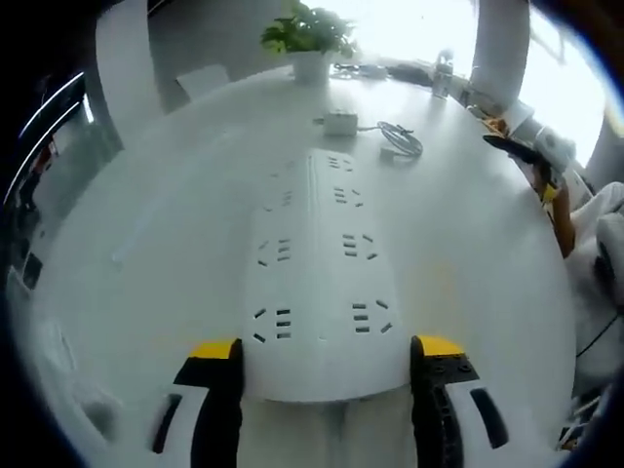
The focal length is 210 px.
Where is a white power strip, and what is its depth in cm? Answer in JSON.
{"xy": [314, 263], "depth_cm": 11.2}
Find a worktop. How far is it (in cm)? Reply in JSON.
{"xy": [166, 234], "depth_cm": 17.3}
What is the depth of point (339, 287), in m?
0.104
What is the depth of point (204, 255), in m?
0.158
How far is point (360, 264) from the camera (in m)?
0.115
